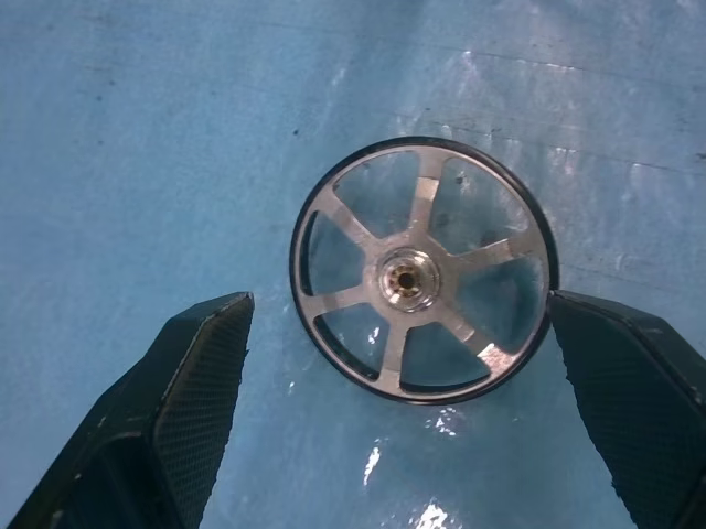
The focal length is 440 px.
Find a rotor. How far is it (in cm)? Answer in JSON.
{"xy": [426, 270], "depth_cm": 12.9}
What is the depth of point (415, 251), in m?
0.129
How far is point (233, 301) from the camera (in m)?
0.092
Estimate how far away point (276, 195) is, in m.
0.176
